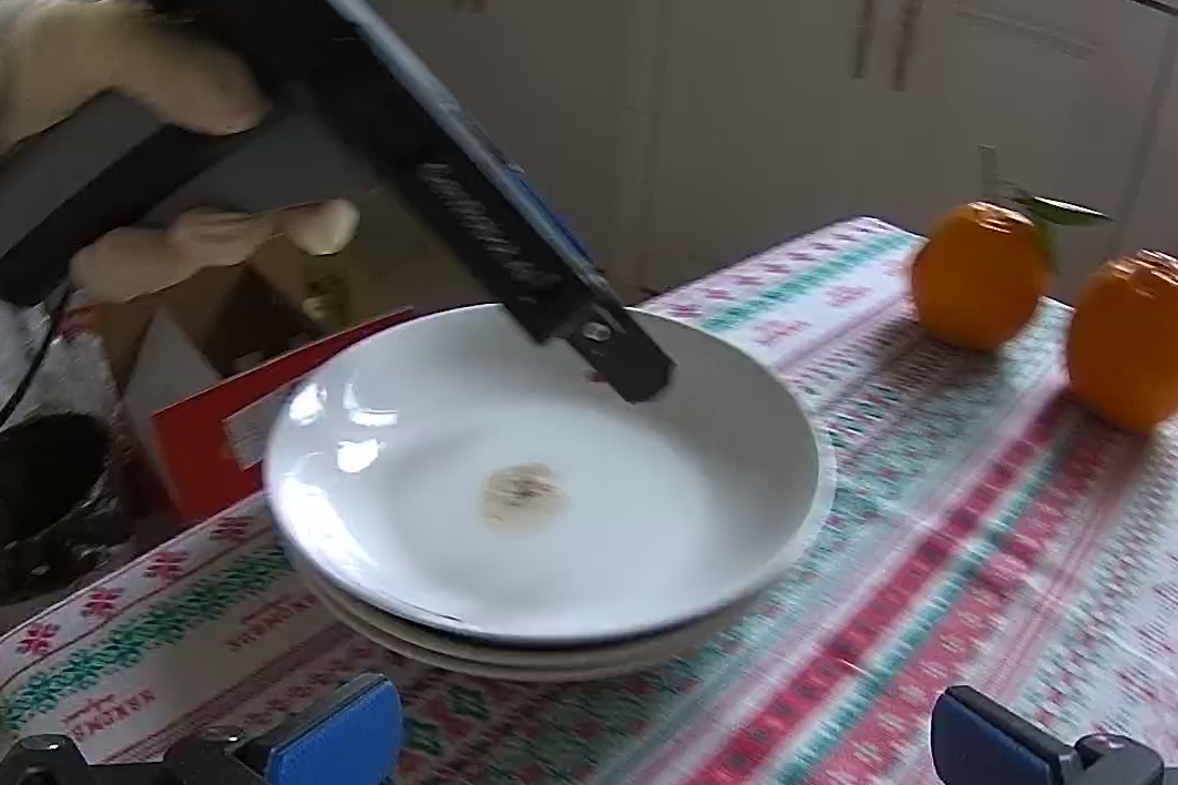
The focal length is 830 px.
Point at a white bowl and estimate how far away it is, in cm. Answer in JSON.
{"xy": [453, 469], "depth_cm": 30.0}
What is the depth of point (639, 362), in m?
0.226
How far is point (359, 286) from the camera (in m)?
1.235
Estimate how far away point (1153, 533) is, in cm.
32.7
